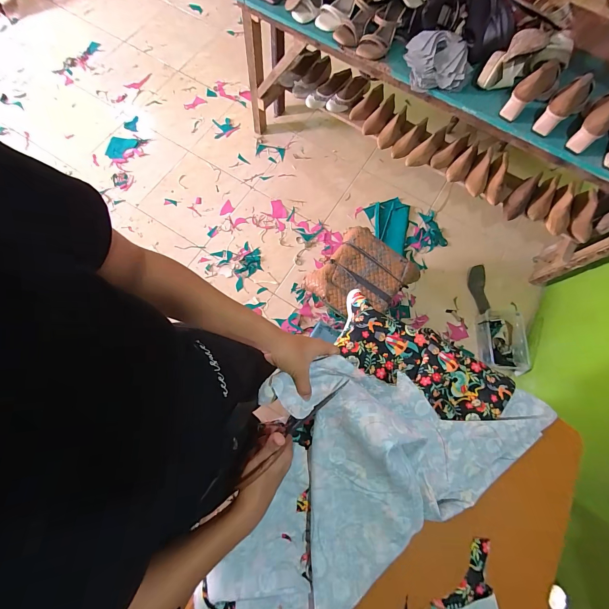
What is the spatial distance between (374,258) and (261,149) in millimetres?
926

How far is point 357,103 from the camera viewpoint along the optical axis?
52.35 inches

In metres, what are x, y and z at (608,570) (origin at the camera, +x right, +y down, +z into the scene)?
(0.666, 0.579, 0.683)

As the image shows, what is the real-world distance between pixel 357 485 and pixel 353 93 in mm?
1503

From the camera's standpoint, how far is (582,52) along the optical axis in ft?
3.158

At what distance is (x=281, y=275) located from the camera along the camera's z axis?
137.8cm

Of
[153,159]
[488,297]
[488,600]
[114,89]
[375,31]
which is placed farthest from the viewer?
[114,89]

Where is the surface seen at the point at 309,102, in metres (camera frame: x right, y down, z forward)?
(0.024, -0.920, 1.327)

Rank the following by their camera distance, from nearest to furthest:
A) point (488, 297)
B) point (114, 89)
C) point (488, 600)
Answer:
point (488, 600) → point (488, 297) → point (114, 89)

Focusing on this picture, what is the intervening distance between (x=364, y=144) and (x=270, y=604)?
1732 mm

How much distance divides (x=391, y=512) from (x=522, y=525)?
0.335 meters

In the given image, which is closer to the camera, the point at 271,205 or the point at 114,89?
the point at 271,205

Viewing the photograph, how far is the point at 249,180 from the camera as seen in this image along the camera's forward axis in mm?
1532

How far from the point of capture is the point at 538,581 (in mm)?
539

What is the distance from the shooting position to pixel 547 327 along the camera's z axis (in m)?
1.246

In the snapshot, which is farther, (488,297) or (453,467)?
(488,297)

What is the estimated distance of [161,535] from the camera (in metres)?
0.373

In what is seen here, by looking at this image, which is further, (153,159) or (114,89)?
(114,89)

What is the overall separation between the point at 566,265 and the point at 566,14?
839mm

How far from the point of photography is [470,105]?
88.3 centimetres

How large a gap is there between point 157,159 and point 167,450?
159.2cm

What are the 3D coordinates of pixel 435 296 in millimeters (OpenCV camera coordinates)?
(606, -41, 1389)

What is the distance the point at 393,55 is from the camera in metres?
0.909
